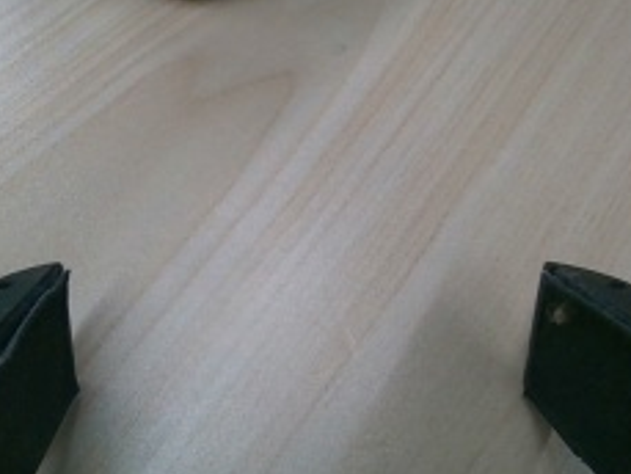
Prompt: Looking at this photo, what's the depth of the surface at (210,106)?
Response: 13 centimeters

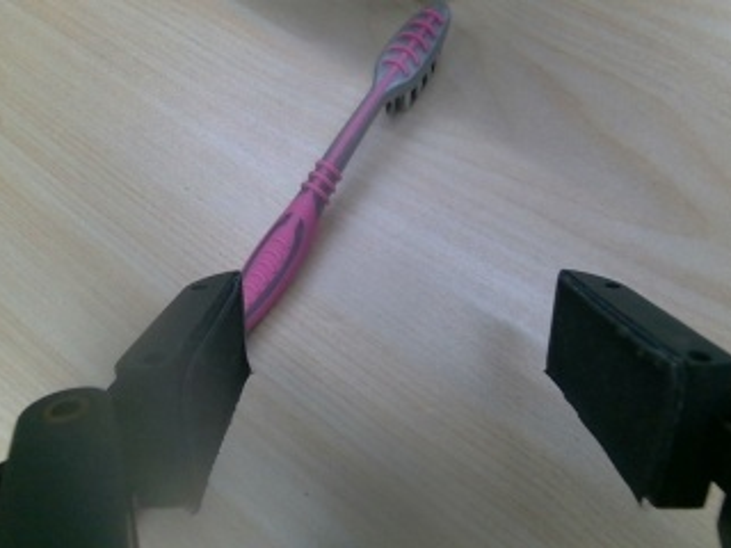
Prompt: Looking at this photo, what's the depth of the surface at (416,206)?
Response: 15 centimeters

